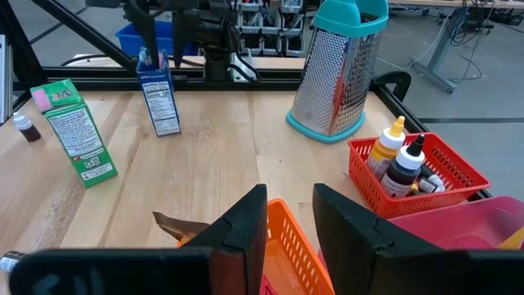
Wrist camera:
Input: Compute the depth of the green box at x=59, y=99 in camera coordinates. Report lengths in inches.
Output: roughly 11.8 inches
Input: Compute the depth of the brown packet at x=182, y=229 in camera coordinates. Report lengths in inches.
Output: roughly 7.7 inches
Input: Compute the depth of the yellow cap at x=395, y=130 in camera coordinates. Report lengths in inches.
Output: roughly 12.8 inches
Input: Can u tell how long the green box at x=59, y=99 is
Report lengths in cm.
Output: roughly 13.5 centimetres
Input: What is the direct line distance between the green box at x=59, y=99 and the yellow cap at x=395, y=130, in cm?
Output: roughly 39.8 centimetres
